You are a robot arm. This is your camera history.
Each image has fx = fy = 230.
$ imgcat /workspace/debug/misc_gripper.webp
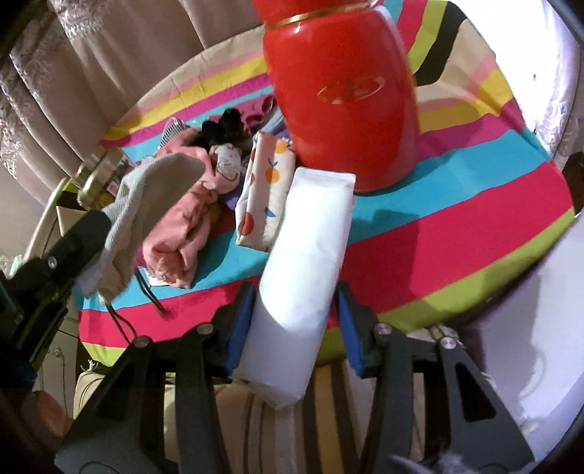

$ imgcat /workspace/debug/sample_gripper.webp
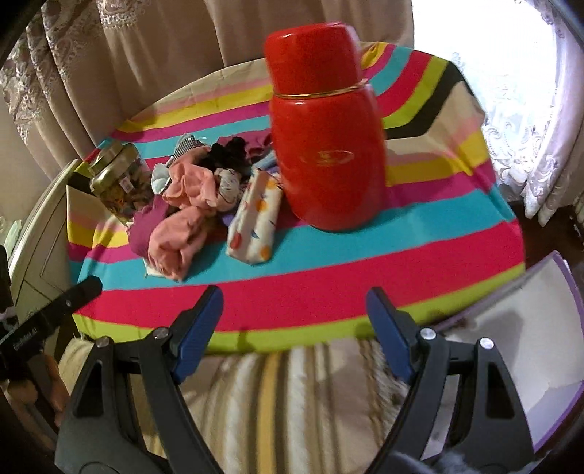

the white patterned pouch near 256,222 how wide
50 mm.
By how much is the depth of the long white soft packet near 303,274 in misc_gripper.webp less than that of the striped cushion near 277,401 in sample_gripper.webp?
30 mm.
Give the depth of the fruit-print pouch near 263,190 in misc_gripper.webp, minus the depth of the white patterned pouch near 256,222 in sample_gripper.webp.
-63 mm.
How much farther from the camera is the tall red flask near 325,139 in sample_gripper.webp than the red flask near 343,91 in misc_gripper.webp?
56 mm.
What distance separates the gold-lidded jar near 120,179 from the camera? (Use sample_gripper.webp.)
335 mm.
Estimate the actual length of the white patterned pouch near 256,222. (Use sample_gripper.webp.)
119 mm.
